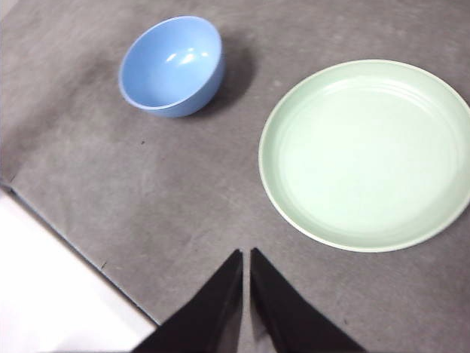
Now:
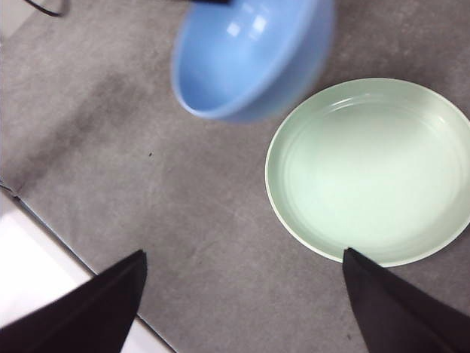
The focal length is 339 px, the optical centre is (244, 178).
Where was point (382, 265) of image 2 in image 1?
[377, 250]
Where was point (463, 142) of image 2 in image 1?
[458, 124]
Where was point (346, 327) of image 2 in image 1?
[342, 312]
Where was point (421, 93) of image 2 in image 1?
[415, 75]
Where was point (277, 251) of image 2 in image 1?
[272, 237]
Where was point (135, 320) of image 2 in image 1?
[132, 309]
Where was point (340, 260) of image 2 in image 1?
[336, 246]
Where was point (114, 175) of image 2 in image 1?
[106, 164]
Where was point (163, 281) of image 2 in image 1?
[159, 269]
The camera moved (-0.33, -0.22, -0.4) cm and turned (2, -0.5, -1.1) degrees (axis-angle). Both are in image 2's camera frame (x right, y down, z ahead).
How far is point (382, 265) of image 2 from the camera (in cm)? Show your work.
In image 1: (377, 250)
Lens distortion: small
Corrected for the turn = (377, 250) rotated by (-2, 0.5, 1.1) degrees = (380, 265)
Parallax in x = 380 - 382 = -2 px, too small to triangulate
Depth: about 29.8 cm
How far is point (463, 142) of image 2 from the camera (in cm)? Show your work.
In image 1: (458, 124)
Lens distortion: small
Corrected for the turn = (458, 124) rotated by (-2, 0.5, 1.1) degrees = (462, 140)
Parallax in y = 140 - 142 = -2 px, too small to triangulate
Depth: about 31.8 cm
